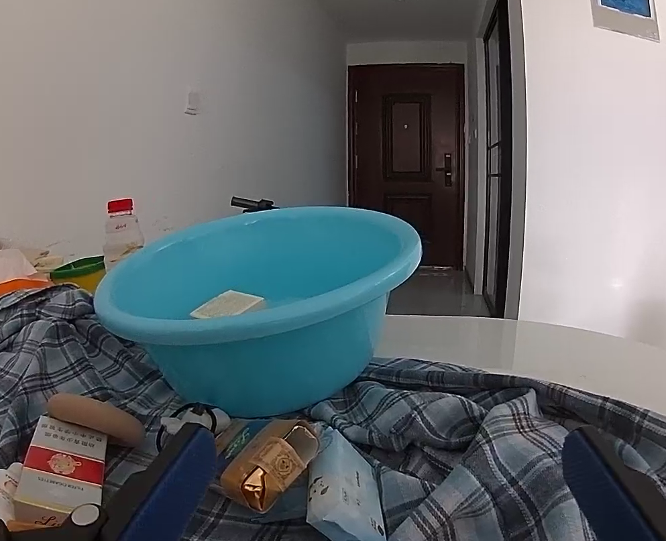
Give the depth of point (182,83) relative to the camera. In centimetres, please.
=> 135.4 centimeters.
Quick one: depth of point (443,408)? In centimetres, please.
=> 26.2 centimeters.
What is the distance between the camera and point (414,42)? In centimetres, please.
=> 373.4 centimeters.
Give the depth of point (33,361) relative to the camera. In centimetres, please.
=> 31.7 centimeters.
Please report the distance between the lens and point (128,64). In centimetres, please.
=> 105.2 centimeters.
Does the gap between the lens and point (186,299) exceed 70 centimeters?
=> No.
